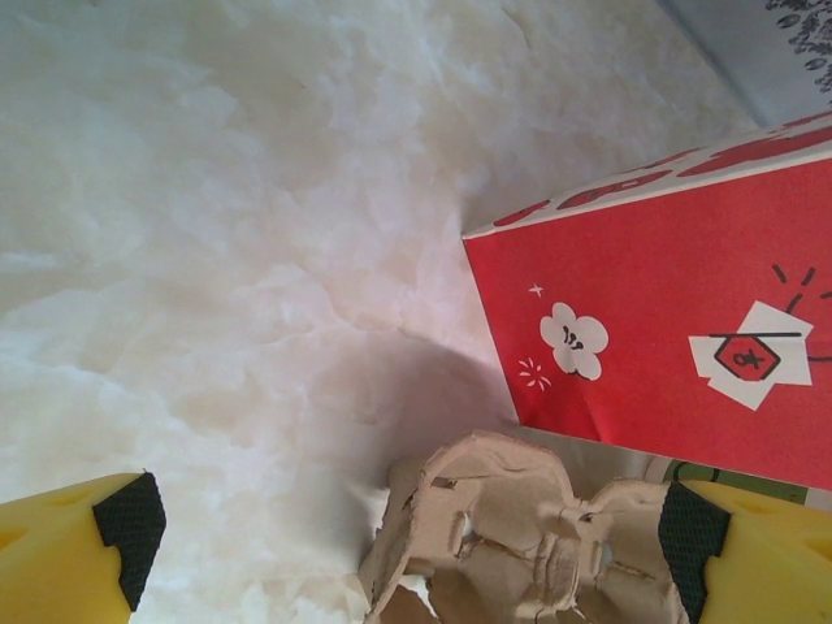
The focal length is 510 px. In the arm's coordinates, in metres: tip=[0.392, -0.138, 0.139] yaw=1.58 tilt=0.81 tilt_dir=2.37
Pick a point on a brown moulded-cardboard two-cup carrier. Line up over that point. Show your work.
Brown moulded-cardboard two-cup carrier: pixel (521, 546)
Spot straight below the gripper: (218, 427)
Error right in the picture ≈ 0.137 m
Error up in the picture ≈ -0.063 m
Picture right, in the arm's axes = (cos(yaw), sin(yaw)) = (cos(1.58), sin(1.58)) = (-0.009, 1.000)
Picture up, in the arm's axes = (-sin(yaw), cos(yaw)) = (-1.000, -0.009)
Move = error right × picture right + error up × picture up = 0.137 × (-0.009, 1.000) + (-0.063) × (-1.000, -0.009) = (0.062, 0.138) m
Target = tip + move = (0.392, -0.138) + (0.062, 0.138) = (0.454, 0.000) m
Length of the move = √(0.062² + 0.138²) = 0.151 m
Lined up to begin with (within 0.02 m)? 0.151 ≥ 0.02, so no
